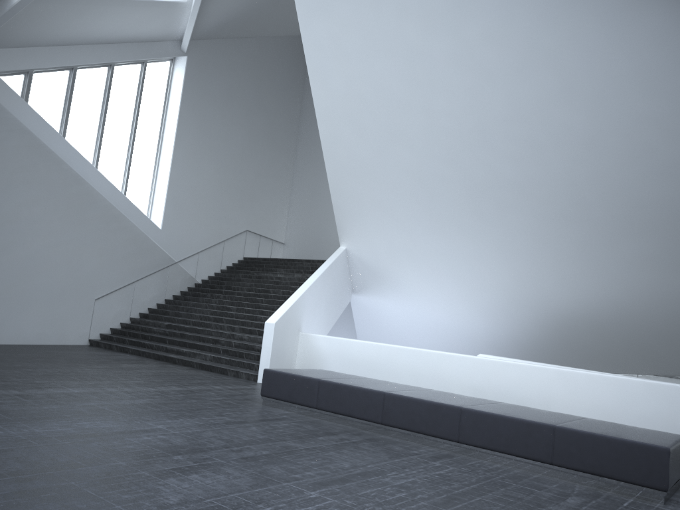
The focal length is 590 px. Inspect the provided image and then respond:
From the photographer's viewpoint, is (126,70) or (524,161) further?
(126,70)

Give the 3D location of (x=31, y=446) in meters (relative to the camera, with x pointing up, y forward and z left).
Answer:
(-1.75, 5.37, 2.81)

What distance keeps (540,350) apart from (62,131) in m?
13.8

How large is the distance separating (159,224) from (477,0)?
41.6 feet

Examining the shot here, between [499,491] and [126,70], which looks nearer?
[499,491]

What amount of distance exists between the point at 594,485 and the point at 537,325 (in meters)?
8.50

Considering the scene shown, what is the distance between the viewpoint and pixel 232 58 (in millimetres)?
22035

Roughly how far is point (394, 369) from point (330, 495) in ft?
24.7

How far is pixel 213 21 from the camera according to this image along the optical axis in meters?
19.1

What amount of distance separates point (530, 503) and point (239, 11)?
1826 centimetres

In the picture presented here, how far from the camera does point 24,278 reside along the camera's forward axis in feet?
47.0

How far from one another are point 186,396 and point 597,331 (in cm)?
917

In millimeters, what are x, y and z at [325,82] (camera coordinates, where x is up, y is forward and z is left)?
(3978, 13541, 328)

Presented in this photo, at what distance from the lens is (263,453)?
20.1ft

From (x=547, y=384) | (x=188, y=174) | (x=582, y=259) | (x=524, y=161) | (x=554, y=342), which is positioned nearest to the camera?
(x=547, y=384)

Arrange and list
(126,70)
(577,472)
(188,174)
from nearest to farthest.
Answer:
(577,472), (126,70), (188,174)

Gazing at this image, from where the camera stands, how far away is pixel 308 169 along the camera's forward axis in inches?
1053

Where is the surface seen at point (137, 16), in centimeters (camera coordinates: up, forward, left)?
(634, 1565, 537)

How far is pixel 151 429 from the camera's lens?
662 centimetres

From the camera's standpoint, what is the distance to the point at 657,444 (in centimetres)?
610

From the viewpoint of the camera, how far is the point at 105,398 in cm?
832

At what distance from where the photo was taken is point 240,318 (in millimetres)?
16560

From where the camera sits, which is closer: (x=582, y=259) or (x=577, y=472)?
(x=577, y=472)
